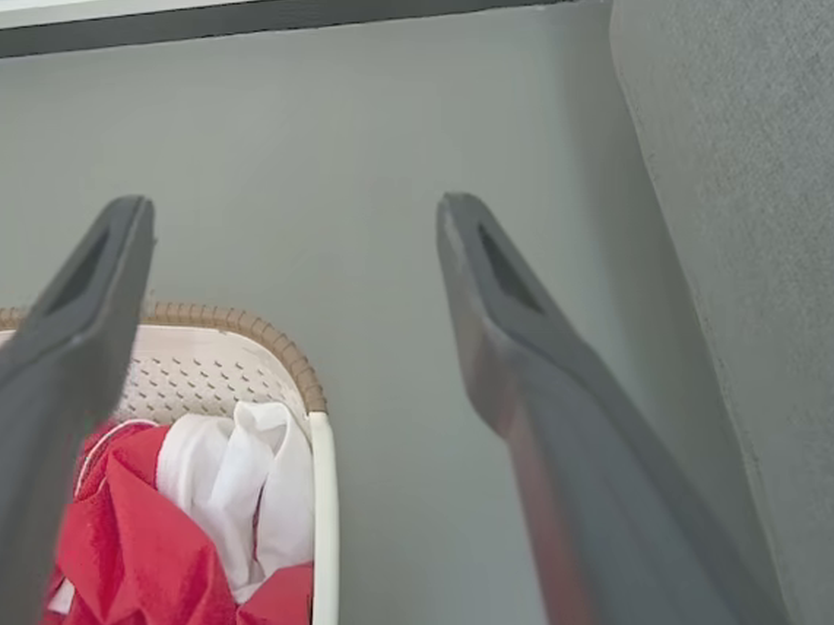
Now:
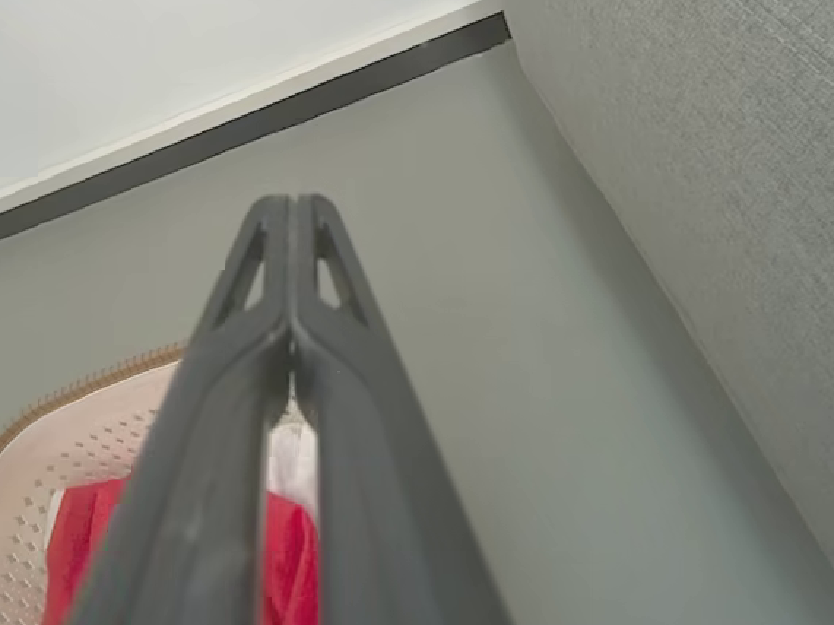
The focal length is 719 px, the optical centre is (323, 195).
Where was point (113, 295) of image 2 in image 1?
[45, 176]
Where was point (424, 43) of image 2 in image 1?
out of view
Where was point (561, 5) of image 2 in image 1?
[747, 27]
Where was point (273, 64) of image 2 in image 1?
out of view
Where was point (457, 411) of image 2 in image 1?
[417, 445]
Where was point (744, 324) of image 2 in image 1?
out of view
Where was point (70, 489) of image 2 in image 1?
out of view
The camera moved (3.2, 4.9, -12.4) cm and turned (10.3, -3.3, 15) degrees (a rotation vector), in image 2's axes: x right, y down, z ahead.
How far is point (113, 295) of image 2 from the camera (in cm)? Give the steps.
In image 1: (45, 176)
Lens distortion: small
With the camera's turn undone = (45, 176) rotated by (-10.3, 3.3, -15) degrees = (108, 372)
Disparity in y = 372 - 295 = 77 px
Pixels from centre = 372 - 195 = 177 px
Depth = (focal length × move down - pixels from centre × move ahead) / disparity = (719 × 4.9 - 177 × (-12.4)) / 77 = (3523.1 - (-2194.8)) / 77 = 5717.9 / 77 = 74.3 cm
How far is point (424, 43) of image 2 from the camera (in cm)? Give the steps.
In image 1: out of view, so can't triangulate
Depth ≈ 74.6 cm
